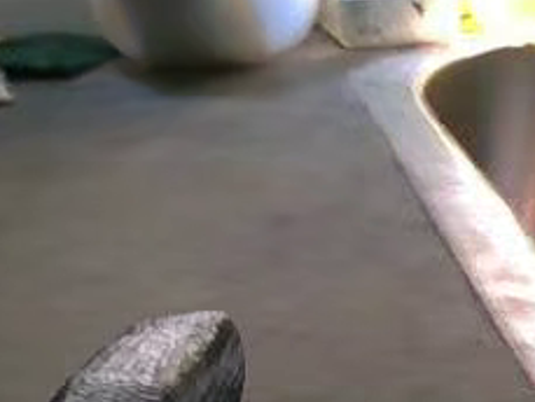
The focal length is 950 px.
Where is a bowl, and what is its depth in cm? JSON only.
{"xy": [220, 29], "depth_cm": 52.8}
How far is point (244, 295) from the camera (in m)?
0.279
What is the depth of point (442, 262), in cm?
29.4
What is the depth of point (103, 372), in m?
0.080
